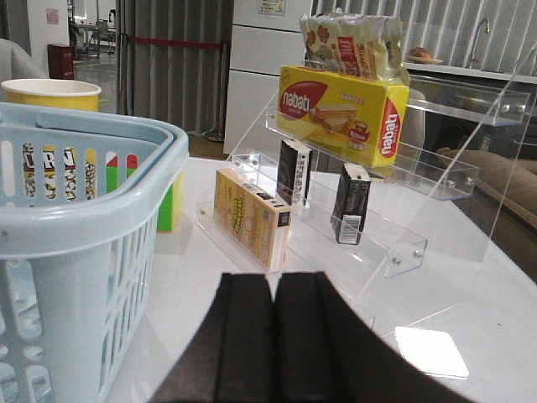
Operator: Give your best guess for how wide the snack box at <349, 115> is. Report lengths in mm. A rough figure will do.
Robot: About 92 mm
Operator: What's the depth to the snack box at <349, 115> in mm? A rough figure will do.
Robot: About 479 mm
